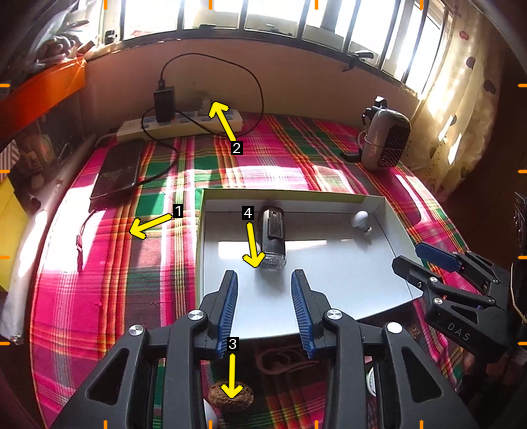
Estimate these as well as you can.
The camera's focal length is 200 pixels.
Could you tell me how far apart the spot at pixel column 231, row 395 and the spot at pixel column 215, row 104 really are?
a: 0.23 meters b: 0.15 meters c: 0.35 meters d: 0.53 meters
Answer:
d
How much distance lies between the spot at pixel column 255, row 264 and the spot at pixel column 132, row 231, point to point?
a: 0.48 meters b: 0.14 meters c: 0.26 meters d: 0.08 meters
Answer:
b
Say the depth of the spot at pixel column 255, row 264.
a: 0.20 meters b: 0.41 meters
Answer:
a
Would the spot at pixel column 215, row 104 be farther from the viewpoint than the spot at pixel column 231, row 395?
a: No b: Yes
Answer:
b
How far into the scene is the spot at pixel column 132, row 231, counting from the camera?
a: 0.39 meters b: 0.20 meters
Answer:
b
